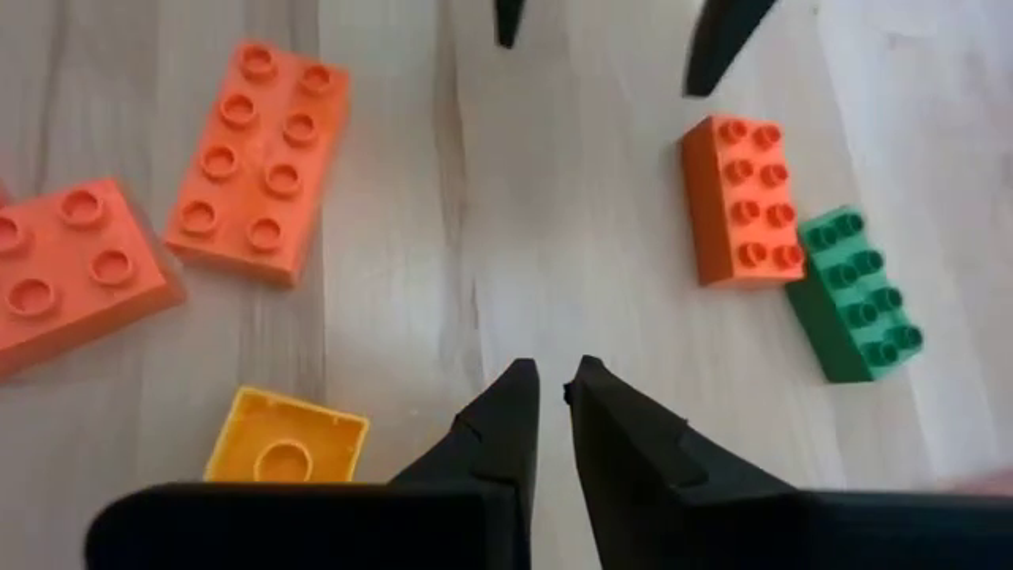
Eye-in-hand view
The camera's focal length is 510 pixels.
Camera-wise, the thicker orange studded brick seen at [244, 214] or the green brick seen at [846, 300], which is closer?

The thicker orange studded brick.

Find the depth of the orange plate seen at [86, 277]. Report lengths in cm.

11.9cm.

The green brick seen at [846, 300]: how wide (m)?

0.036m.

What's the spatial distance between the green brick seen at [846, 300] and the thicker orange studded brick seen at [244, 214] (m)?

0.206m.

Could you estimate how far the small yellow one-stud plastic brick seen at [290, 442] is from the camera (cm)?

12.2cm.

